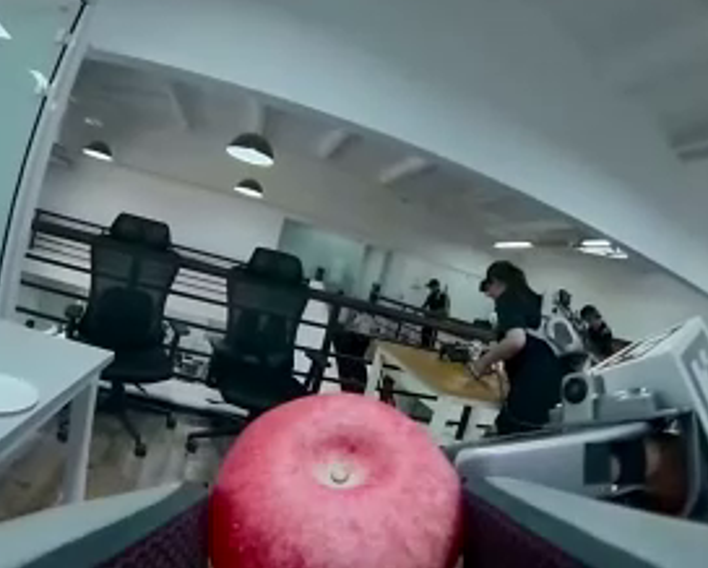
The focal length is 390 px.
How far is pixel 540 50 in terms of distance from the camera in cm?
311.4

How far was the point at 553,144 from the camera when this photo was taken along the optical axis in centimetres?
321.7

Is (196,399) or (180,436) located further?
(196,399)

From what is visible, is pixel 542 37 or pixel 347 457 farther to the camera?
pixel 542 37

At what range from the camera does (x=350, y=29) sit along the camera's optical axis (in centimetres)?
262.2

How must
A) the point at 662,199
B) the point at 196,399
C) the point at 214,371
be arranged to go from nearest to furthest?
the point at 214,371, the point at 196,399, the point at 662,199

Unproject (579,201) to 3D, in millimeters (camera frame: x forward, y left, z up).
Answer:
(3327, -2085, 767)

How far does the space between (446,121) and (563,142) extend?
126.7 cm

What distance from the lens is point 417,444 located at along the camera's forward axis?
95mm

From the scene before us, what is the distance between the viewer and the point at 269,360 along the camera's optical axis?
7.628 feet

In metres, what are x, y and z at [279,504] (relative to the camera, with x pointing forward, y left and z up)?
(0.079, 0.016, -0.049)

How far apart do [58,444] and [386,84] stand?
303.5cm

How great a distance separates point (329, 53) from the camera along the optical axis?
258.4cm

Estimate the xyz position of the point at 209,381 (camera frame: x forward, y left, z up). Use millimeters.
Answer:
(2015, 782, -528)

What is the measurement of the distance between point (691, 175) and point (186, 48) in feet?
18.19

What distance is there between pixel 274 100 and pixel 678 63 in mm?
3669

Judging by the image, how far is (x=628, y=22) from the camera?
265.0 centimetres

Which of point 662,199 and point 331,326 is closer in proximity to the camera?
point 331,326

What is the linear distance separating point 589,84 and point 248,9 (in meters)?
3.20

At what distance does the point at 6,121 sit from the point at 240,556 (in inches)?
108.78

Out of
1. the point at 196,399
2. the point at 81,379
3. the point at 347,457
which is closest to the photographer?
the point at 347,457

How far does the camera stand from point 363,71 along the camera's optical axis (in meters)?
2.66

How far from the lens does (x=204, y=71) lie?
233.6 centimetres
